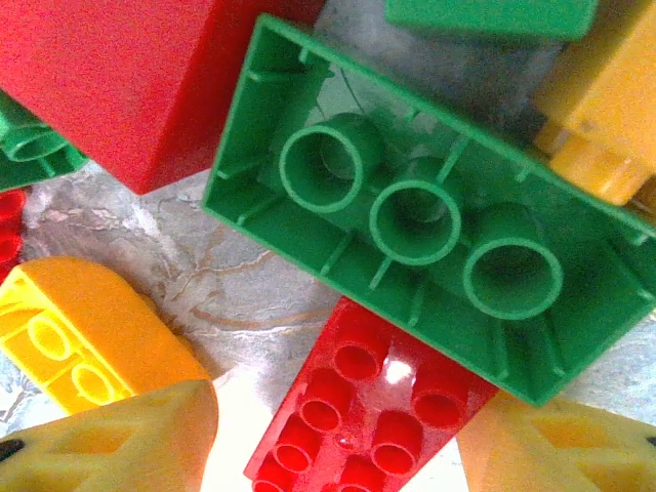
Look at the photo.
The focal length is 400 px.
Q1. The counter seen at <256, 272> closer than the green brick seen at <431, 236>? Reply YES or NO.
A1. NO

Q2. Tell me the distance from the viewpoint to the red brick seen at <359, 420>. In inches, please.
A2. 3.1 in

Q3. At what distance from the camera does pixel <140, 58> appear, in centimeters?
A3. 5.0 cm

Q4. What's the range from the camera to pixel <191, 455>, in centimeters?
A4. 8.1 cm

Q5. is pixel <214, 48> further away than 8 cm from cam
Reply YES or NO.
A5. NO

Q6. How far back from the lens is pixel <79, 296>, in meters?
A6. 0.095 m

